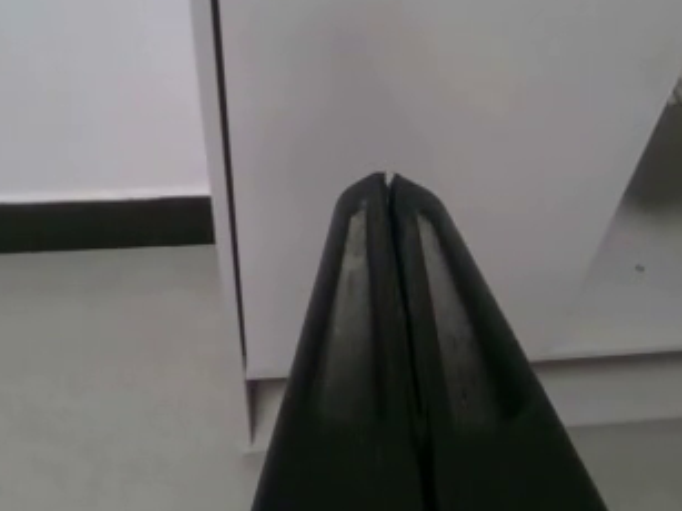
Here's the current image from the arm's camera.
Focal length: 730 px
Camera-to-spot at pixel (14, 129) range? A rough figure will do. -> 23 in
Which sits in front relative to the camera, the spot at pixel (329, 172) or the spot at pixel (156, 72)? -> the spot at pixel (329, 172)
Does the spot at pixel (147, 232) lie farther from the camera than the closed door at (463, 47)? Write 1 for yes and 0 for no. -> 1
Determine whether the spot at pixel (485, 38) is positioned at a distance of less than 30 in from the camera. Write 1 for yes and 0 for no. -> 1
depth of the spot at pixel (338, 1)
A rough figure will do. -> 11 in
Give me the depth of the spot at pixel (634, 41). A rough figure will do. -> 12 in
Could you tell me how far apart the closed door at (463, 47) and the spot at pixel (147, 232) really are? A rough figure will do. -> 18 in
